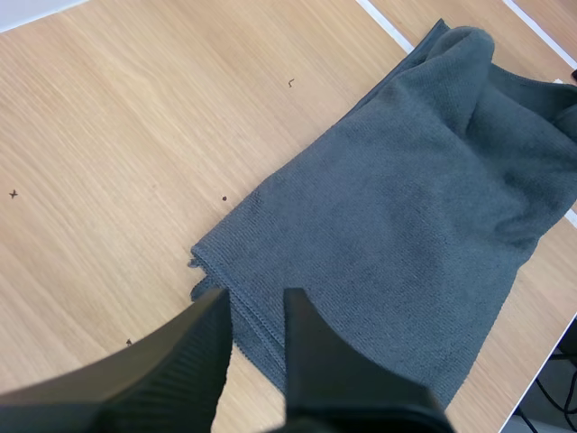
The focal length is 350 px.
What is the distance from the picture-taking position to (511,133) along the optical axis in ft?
0.950

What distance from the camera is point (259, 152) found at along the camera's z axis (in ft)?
0.886

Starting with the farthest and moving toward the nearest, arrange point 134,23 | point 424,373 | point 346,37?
point 346,37
point 134,23
point 424,373

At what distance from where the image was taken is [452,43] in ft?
0.986

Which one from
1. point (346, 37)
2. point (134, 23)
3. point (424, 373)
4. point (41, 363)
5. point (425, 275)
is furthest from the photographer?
point (346, 37)

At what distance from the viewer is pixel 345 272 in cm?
24.1

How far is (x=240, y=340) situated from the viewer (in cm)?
22.1

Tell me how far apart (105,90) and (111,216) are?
0.099 metres

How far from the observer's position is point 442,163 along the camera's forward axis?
0.282 metres

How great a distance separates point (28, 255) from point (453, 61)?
1.105 ft

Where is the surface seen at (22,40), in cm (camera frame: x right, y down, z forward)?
(-19.9, -12.8, 25.5)

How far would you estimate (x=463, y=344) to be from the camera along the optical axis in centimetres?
24.6

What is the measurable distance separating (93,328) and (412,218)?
227mm

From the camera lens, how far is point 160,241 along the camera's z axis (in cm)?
23.4

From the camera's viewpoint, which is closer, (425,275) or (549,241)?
(425,275)

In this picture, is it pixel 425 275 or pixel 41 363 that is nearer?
pixel 41 363

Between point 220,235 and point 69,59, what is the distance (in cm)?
18.0

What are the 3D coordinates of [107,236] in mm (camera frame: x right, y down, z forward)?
(-122, 15, 228)

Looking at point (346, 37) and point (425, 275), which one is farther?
point (346, 37)

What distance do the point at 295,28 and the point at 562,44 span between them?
313 mm

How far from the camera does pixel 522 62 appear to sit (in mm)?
370

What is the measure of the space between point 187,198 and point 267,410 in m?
0.149

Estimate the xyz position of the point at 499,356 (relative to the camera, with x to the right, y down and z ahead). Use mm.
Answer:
(154, 107, 261)
